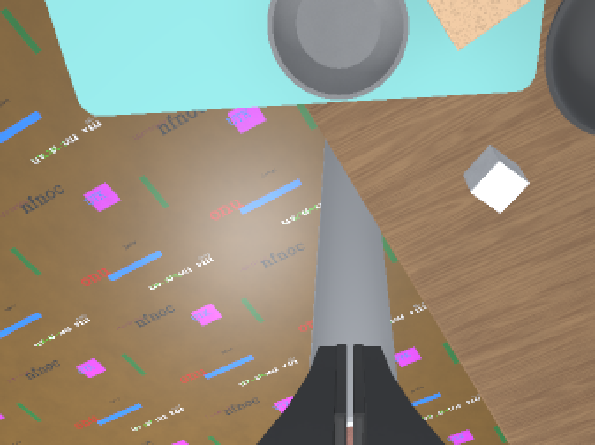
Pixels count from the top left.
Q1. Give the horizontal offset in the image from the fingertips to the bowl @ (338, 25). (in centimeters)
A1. 0.6 cm to the left

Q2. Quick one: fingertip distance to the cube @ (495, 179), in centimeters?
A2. 27.5 cm

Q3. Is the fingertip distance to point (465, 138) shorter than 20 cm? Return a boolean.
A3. false

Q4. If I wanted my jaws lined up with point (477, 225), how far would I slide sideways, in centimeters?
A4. 8.9 cm to the right

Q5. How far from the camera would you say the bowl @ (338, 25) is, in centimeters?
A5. 31.9 cm

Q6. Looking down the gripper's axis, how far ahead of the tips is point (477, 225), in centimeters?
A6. 27.0 cm

